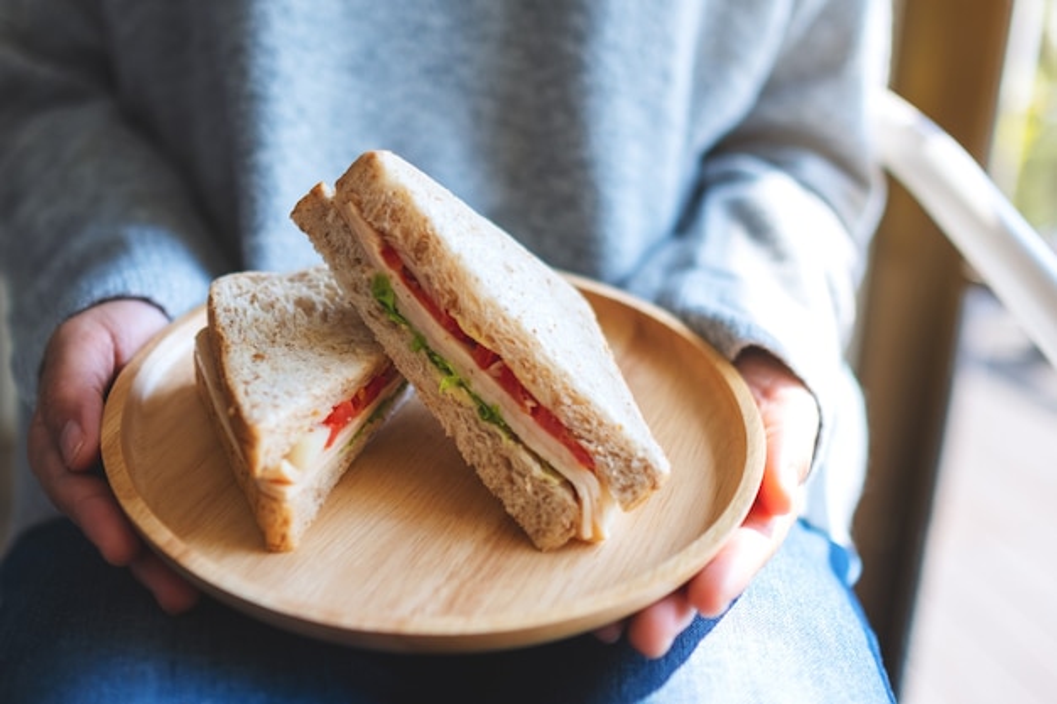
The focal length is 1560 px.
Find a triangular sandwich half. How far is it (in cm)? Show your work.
Position in the image: (488, 348)
Opposite edges: (346, 173), (623, 507)
Apparent span = sqrt((623 - 346)**2 + (507 - 173)**2) = 434 px
Actual span ~ 15.8 cm
Distance = focal length * actual span / apparent span = 1560 * 15.8 / 434 = 56.8 cm
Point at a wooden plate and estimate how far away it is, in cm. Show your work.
Position in the image: (438, 507)
Opposite edges: (134, 522), (757, 487)
Apparent span = sqrt((757 - 134)**2 + (522 - 487)**2) = 624 px
Actual span ~ 22.3 cm
Distance = focal length * actual span / apparent span = 1560 * 22.3 / 624 = 55.8 cm
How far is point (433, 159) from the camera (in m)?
0.716
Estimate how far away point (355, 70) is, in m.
0.692
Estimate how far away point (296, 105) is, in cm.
67.3
